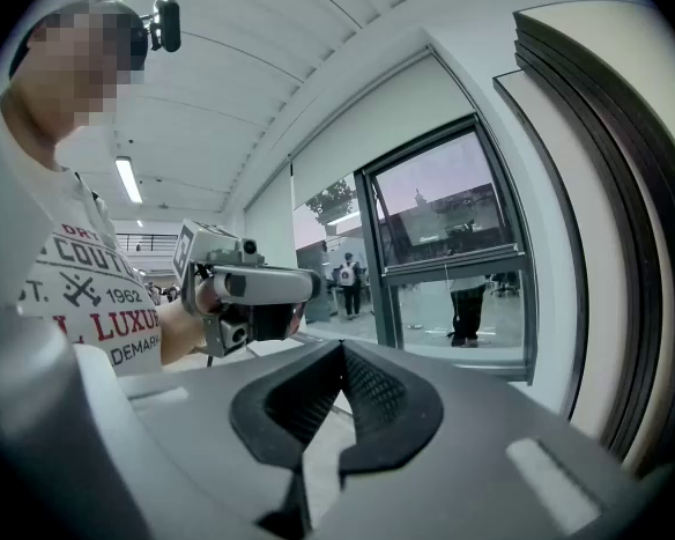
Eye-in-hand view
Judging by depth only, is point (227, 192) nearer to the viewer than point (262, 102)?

No

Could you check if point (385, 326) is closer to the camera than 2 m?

Yes

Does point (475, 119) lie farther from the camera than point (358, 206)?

No

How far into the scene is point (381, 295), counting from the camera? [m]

Roughly 1.129 m

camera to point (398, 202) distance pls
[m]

Roughly 1.064 m

